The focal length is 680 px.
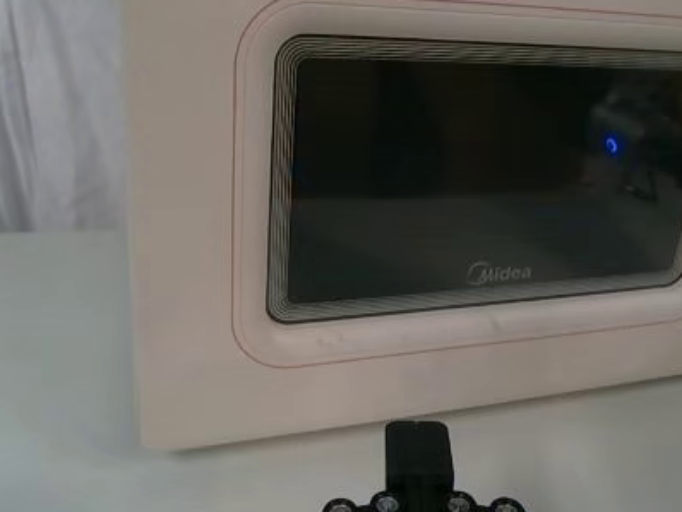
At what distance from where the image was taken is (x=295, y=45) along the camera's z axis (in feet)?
0.792

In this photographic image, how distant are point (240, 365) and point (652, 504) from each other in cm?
20.1

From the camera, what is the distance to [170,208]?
25.4cm

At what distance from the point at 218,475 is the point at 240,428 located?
0.093 ft

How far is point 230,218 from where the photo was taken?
0.864 ft

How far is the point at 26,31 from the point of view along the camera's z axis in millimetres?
543

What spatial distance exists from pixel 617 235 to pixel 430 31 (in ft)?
0.516

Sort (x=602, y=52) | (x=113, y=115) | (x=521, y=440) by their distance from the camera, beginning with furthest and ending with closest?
(x=113, y=115) > (x=521, y=440) > (x=602, y=52)

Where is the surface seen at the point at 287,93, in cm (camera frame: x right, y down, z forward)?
(-2.0, -6.1, 25.0)

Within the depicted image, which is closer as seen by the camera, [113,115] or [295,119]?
[295,119]

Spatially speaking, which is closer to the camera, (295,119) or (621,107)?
(295,119)

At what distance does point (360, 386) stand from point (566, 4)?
0.191 meters

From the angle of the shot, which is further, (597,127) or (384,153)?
(597,127)

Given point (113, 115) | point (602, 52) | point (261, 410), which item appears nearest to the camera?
point (602, 52)

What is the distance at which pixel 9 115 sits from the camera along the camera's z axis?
567 mm

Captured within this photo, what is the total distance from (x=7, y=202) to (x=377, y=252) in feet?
1.400

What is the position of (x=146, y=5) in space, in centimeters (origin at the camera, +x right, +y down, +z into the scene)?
(-6.4, -8.2, 21.9)

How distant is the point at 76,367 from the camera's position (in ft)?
1.285

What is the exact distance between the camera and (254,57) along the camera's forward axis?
23.7 centimetres

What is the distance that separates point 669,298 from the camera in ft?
1.198

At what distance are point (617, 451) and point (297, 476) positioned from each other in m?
0.163

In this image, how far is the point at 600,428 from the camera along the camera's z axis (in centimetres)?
36.1

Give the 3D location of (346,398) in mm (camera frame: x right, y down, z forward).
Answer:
(3, 66, 323)
